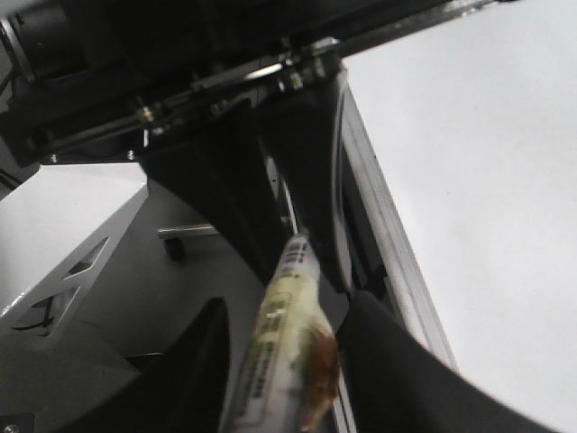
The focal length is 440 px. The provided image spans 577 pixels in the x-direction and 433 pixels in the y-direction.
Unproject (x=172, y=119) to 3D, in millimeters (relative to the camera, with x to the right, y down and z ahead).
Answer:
(-30, -22, 110)

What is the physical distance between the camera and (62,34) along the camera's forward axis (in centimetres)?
15.5

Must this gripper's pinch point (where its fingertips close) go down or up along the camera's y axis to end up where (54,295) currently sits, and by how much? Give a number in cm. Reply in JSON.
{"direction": "down", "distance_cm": 5.8}

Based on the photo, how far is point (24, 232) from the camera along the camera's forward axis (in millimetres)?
422

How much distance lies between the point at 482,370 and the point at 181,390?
0.669 feet

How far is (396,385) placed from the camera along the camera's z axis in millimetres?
84

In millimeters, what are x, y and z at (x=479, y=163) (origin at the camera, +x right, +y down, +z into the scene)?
(117, -27, 277)

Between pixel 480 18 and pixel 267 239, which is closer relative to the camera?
pixel 267 239

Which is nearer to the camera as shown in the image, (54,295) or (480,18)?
(480,18)

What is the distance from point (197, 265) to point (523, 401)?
100.3cm

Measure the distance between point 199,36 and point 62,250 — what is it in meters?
0.387

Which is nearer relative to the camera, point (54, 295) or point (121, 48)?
point (121, 48)

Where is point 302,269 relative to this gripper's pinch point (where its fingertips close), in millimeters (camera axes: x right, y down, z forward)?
(2, -14, 6)

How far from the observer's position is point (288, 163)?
0.376 feet

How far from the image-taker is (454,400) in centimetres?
6.7

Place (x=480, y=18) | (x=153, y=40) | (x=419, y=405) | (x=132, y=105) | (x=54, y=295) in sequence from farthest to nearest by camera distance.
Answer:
(x=54, y=295) > (x=480, y=18) > (x=132, y=105) > (x=153, y=40) > (x=419, y=405)

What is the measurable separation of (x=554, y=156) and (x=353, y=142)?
0.416ft

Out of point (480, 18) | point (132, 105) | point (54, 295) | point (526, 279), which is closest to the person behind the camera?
point (132, 105)

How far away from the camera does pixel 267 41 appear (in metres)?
0.101

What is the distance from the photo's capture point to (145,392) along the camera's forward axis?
0.072 metres

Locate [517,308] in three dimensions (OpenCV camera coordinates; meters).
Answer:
(0.120, 0.054, 0.237)

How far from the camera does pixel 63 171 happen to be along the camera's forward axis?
45.2 cm

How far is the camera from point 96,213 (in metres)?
0.432

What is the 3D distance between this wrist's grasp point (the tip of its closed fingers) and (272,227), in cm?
3.6

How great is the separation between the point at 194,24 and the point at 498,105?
9.79 inches

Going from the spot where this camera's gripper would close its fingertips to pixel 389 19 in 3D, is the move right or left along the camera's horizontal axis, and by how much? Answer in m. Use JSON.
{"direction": "right", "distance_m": 0.023}

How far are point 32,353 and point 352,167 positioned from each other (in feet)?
1.341
